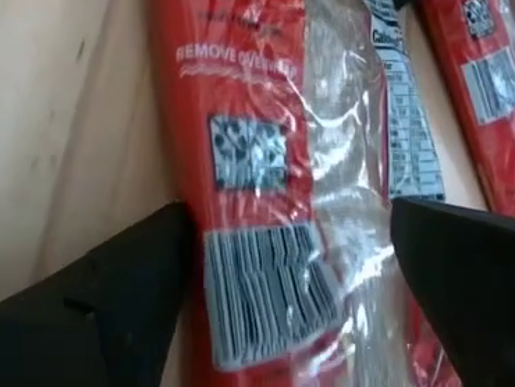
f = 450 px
Would telling the robot to swing its gripper leftward in the camera frame send it away from it or toward it, with respect to the nutrition label at (416, 178)?
(A) toward it
(B) away from it
(B) away from it
If the image's left-right axis were kept as is, which side of the barcode strip at (272, 283) would the nutrition label at (416, 178) be on: right or left?
(A) right
(B) left
(A) right
If a horizontal line swept down the image from its top edge, which would it touch first, the nutrition label at (416, 178) or the barcode strip at (272, 283)?
(A) the nutrition label
(B) the barcode strip
(A) the nutrition label
Which of the barcode strip at (272, 283) or the nutrition label at (416, 178) leaves more empty space between itself and the top of the image?
(A) the nutrition label
(B) the barcode strip
(B) the barcode strip
